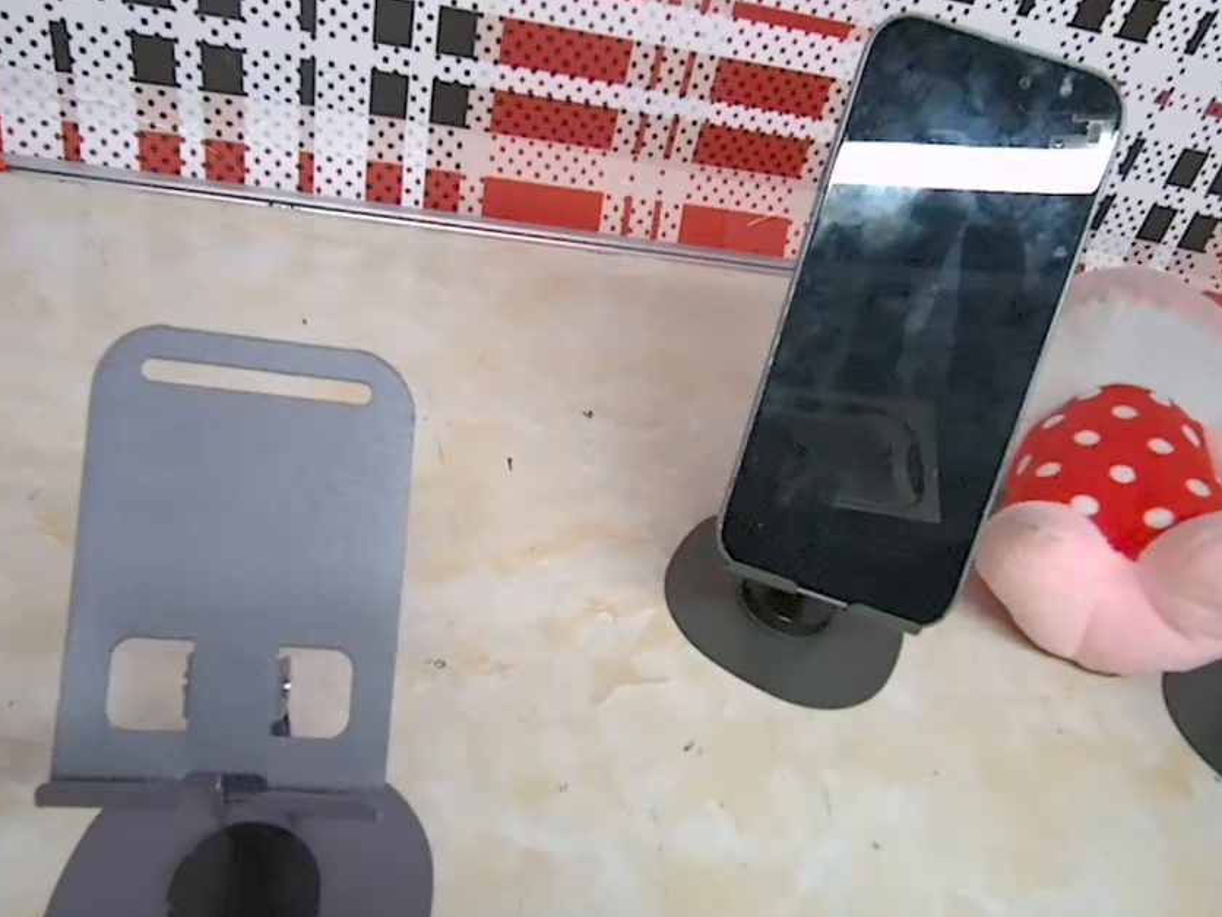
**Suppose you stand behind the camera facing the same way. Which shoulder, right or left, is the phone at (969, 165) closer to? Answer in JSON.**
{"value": "right"}

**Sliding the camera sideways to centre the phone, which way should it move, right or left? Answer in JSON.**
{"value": "right"}

